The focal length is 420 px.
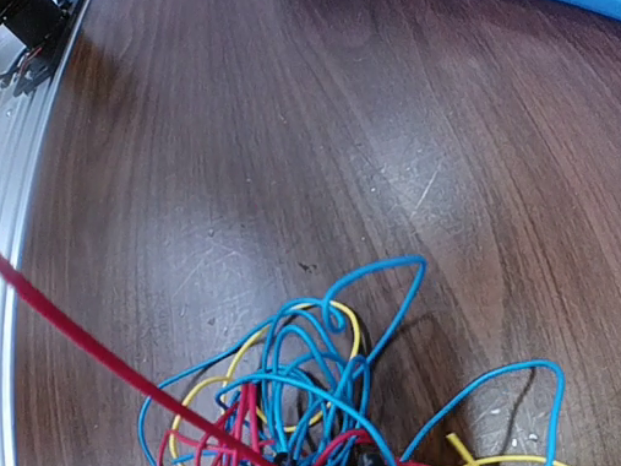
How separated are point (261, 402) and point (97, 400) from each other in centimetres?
10.1

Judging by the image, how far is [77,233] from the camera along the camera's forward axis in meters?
0.235

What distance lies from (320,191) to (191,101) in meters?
0.119

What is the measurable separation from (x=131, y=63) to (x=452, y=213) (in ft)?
0.919

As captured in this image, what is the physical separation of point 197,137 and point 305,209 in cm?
8.9

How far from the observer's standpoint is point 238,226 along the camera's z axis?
0.630 feet

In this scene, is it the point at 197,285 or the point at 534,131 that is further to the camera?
the point at 197,285

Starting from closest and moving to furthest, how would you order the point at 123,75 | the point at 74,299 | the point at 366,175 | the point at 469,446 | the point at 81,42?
the point at 469,446
the point at 366,175
the point at 74,299
the point at 123,75
the point at 81,42

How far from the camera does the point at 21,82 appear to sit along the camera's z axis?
1.233ft

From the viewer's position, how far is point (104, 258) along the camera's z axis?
0.709ft

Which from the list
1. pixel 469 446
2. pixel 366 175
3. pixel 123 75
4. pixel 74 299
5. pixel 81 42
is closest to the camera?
pixel 469 446

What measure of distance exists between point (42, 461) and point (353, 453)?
0.186m

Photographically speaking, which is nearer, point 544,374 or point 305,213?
point 544,374

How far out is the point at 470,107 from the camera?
0.581ft

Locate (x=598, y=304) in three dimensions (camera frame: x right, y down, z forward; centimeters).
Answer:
(10.5, 2.5, 12.5)

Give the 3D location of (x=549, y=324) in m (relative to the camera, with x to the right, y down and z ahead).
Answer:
(0.085, 0.032, 0.129)

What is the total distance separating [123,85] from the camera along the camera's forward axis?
0.948 ft

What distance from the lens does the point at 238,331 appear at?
17.0cm

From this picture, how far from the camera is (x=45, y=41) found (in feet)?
1.280

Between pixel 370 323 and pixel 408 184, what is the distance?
0.198 ft

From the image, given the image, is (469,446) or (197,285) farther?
(197,285)

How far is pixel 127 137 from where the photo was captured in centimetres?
25.5

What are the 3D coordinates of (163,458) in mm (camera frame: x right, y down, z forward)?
(-65, 97, 155)
